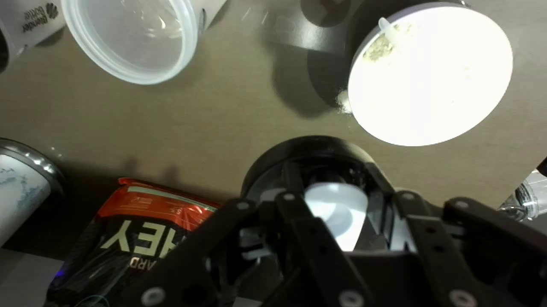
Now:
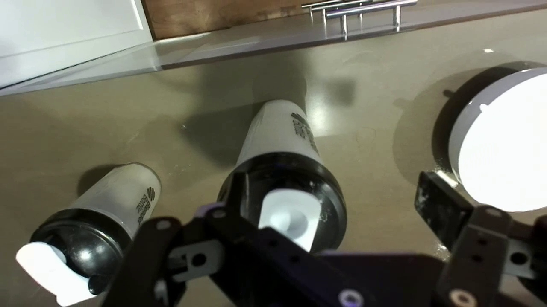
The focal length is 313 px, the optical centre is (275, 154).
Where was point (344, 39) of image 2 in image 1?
out of view
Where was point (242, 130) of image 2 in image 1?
out of view
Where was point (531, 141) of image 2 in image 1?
[424, 80]
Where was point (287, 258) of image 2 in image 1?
on the gripper
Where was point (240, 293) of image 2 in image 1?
on the gripper
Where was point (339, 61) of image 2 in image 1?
out of view
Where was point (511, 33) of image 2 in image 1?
out of view
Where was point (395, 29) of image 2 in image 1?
out of view
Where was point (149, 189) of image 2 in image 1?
[50, 6]
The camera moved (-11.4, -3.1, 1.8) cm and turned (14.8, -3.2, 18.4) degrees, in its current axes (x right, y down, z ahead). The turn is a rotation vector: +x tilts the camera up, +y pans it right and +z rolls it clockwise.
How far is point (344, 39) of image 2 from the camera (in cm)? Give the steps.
In image 1: out of view, so can't triangulate
Depth by eye ≈ 36.9 cm
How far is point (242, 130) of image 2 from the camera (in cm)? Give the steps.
In image 1: out of view, so can't triangulate
Depth by eye ≈ 40.9 cm
